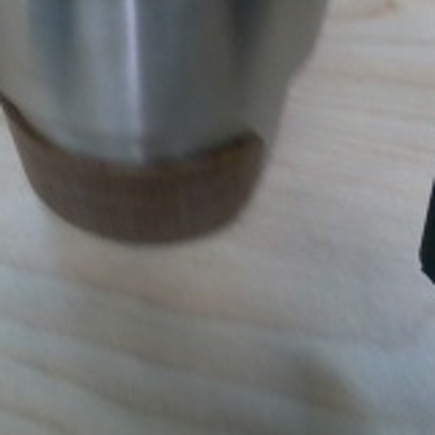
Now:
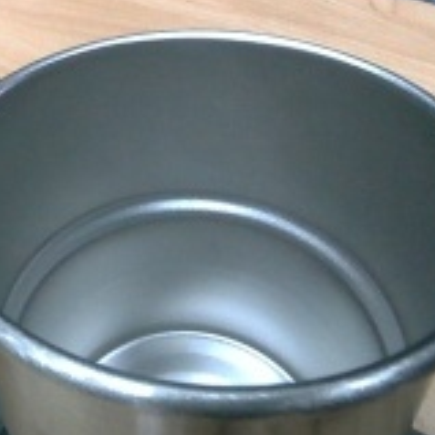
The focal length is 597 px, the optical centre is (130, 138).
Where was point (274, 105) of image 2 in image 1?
out of view
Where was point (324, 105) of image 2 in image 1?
out of view
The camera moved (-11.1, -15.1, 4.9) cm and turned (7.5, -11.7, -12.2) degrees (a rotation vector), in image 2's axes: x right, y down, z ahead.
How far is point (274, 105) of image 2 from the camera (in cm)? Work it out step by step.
In image 1: out of view, so can't triangulate
Depth ~ 11.0 cm
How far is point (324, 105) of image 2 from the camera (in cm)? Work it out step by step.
In image 1: out of view, so can't triangulate
Depth ~ 10.3 cm
